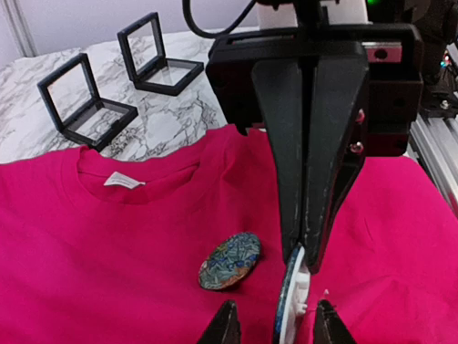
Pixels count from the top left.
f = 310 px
> What's the horizontal offset of the fabric at (95, 295) from the tool tip in this view in centimetres? Reply in plain English.
Something like 11.7 centimeters to the left.
> In this picture, how far from the camera is the oval blue-purple brooch in centimetres? Reply in plain English.
The depth is 18.7 centimeters.
> Along the line the hand is pointing, how far ahead of the fingertips does the fabric at (95, 295) lie in centimetres? Reply in plain English.
Approx. 4.7 centimeters.
> How far does the oval blue-purple brooch sit to either side of the jaws in centimetres? Reply in plain English.
About 2.7 centimeters to the left.
